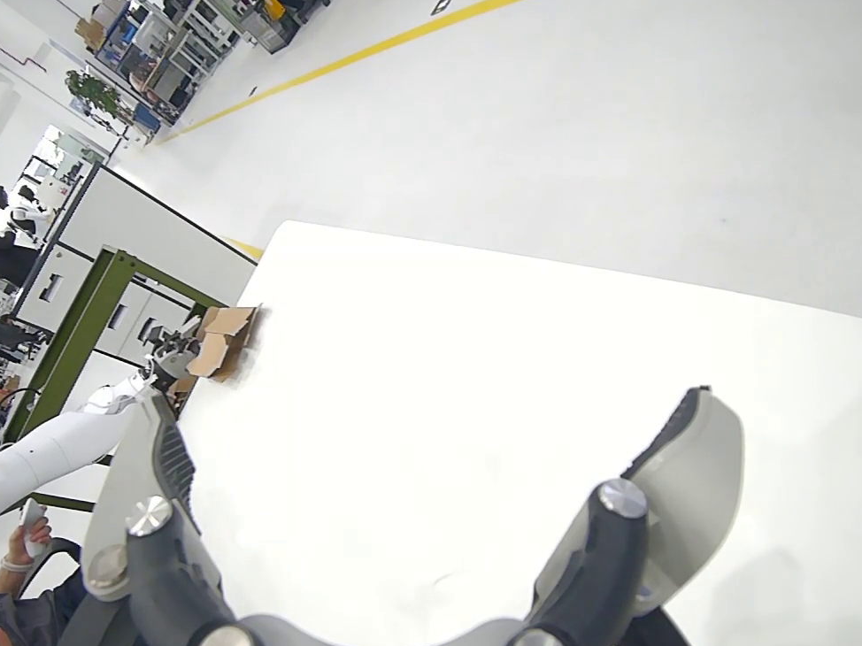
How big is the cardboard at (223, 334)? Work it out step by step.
True span ≈ 12.5 cm
Endpoints: (210, 378), (232, 307)
Apparent span = √((232 - 210)² + (378 - 307)²) = 74 px
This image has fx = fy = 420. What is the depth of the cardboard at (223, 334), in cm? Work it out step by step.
Distance = focal length · true span / apparent span = 420 · 12.5 / 74 = 70.9 cm
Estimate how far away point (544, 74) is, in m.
1.413
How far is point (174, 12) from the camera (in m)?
3.491
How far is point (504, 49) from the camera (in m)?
1.585
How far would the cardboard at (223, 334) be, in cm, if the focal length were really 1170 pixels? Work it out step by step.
Distance = focal length · true span / apparent span = 1170 · 12.5 / 74 = 197.6 cm
